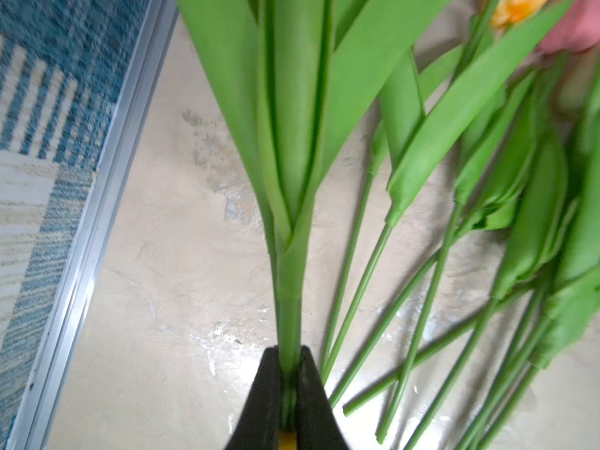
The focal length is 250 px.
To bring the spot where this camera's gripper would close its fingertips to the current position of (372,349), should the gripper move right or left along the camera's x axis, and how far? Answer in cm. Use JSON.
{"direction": "right", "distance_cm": 6.0}

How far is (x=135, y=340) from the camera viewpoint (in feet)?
0.664

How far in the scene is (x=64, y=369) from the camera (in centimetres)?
23.6

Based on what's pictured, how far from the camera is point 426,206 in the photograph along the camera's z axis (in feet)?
0.630

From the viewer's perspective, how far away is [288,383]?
3.02 inches

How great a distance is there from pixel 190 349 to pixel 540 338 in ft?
0.837

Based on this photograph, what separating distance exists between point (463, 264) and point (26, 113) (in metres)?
0.344

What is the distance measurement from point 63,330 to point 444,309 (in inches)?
13.62

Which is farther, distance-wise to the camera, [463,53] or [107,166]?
[107,166]

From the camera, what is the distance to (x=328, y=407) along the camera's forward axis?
0.231ft

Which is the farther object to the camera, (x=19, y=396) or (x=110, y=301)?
(x=19, y=396)

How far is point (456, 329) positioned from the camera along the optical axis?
7.63 inches

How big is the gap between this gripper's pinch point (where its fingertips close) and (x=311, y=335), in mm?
108

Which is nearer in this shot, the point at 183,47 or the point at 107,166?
the point at 183,47

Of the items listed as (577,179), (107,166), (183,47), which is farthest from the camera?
(107,166)

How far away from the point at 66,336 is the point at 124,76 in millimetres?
248

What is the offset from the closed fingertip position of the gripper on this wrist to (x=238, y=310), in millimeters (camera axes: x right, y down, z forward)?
(-43, 15, 104)

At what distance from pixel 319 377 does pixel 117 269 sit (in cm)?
19.9

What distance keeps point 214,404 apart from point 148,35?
32.9 centimetres

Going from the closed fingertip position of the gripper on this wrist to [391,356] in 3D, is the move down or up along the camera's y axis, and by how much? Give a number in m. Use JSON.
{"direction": "down", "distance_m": 0.044}

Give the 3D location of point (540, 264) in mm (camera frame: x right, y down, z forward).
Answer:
(146, 22, 164)

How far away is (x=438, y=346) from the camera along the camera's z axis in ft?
0.630

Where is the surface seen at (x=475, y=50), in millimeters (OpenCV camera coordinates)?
(116, -109, 172)

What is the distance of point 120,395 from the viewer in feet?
0.667

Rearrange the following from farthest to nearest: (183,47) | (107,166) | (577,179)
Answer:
(107,166)
(183,47)
(577,179)

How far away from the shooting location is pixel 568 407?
195 mm

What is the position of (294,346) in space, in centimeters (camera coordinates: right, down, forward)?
(-0.2, 3.3, 7.5)
